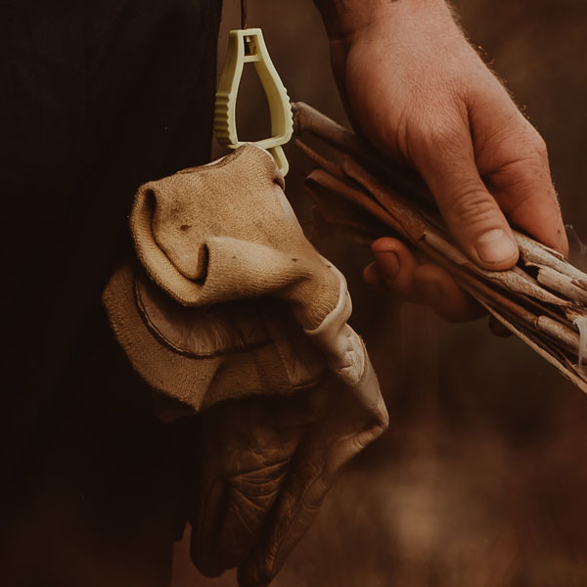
- the yellow glove clip at (271, 88) camera distance: 438mm
- distance from camera to the spot at pixel (6, 367): 368mm
- the spot at pixel (219, 354) camera range: 379mm
- the spot at pixel (584, 325) depth (from camera): 399mm
